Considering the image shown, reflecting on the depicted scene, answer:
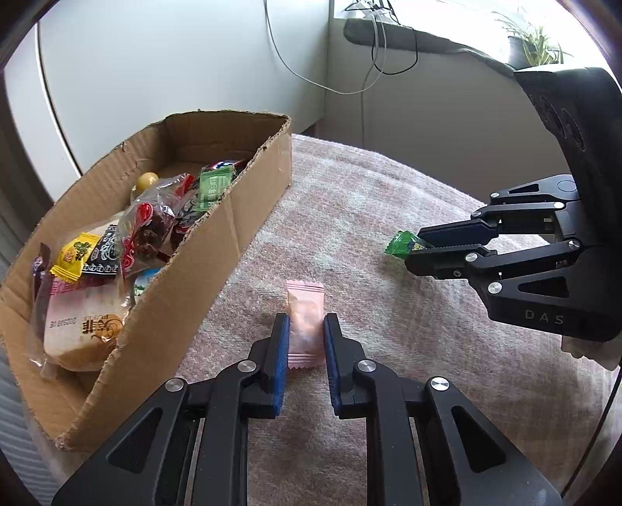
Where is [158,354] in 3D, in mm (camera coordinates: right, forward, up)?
(-66, 85, -42)

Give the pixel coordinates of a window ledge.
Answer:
(427, 43)

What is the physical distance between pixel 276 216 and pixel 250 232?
0.037 metres

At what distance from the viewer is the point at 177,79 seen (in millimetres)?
194

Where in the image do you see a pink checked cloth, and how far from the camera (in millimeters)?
(373, 217), 186 millimeters

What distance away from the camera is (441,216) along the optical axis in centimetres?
19.1

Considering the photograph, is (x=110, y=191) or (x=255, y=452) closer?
(x=255, y=452)

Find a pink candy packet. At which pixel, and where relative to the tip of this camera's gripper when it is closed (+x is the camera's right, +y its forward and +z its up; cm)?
[304,323], offset (-0.1, -1.0, 0.1)

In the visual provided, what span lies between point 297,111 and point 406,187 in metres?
0.401

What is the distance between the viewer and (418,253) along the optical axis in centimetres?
13.7

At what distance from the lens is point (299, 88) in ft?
1.446

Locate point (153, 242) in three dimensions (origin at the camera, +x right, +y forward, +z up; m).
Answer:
(-0.081, 0.108, 0.009)

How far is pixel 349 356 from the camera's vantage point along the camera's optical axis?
0.085m

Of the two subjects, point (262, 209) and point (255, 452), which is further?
point (262, 209)

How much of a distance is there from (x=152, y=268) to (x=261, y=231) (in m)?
0.085

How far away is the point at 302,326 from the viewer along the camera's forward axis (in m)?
0.120

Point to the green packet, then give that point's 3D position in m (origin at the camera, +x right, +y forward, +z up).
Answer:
(402,243), at (0.066, 0.155, 0.011)

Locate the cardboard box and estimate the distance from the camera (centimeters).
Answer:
(218, 249), 11.8 centimeters

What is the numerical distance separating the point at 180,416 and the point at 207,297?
0.076 m

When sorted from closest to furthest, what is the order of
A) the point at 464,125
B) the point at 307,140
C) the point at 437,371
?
the point at 437,371
the point at 307,140
the point at 464,125

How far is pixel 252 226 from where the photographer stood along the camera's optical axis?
15.7cm

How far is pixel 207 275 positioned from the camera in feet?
0.378
